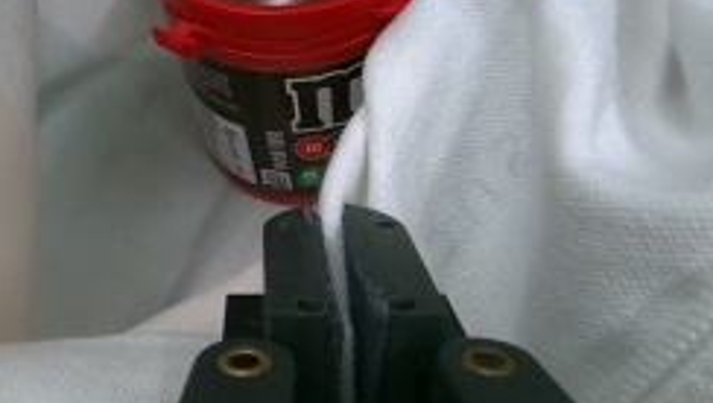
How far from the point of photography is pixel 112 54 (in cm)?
20.8

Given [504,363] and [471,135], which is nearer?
[504,363]

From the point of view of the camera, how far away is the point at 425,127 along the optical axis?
0.382ft

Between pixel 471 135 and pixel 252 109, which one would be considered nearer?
pixel 471 135

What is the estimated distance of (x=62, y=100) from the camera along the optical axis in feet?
0.67

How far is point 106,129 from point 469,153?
13.0 cm

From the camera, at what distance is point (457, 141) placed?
118 millimetres

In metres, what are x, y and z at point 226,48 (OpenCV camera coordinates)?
(-0.028, -0.033, 0.134)

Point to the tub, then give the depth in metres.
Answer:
[296,13], 0.125 metres

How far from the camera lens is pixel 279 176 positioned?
0.567 ft

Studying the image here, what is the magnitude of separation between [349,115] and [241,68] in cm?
3.0

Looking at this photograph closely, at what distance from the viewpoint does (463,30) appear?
0.12 m

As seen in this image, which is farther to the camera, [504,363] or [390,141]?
[390,141]

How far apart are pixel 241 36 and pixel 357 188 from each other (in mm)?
43

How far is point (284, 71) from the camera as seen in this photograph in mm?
137

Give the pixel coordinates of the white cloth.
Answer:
(580, 211)

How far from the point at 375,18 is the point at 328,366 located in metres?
0.07

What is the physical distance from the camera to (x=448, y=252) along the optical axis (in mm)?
117

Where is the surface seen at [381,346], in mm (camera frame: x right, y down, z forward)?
(3, 17, 77)
